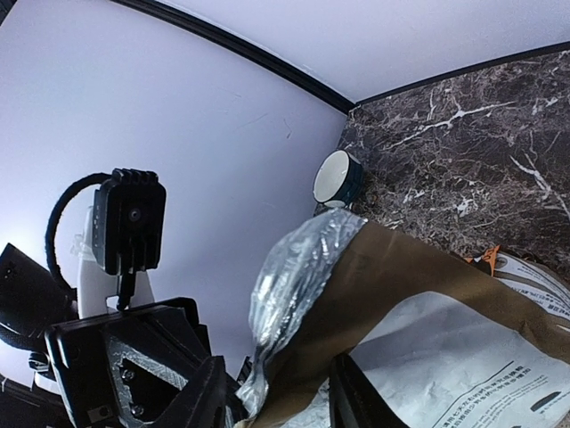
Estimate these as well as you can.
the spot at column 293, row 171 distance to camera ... 746 mm
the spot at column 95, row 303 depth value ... 149 mm
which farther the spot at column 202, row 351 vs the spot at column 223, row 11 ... the spot at column 223, row 11
